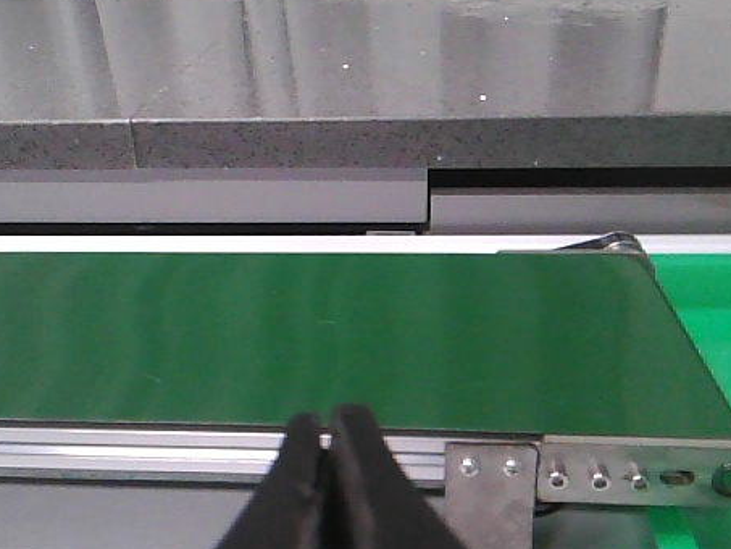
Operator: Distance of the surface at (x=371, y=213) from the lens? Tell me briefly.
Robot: 63 cm from the camera.
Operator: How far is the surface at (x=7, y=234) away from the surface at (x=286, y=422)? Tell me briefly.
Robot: roughly 43 cm
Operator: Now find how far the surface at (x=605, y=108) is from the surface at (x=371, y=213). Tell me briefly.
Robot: They're about 19 cm apart.
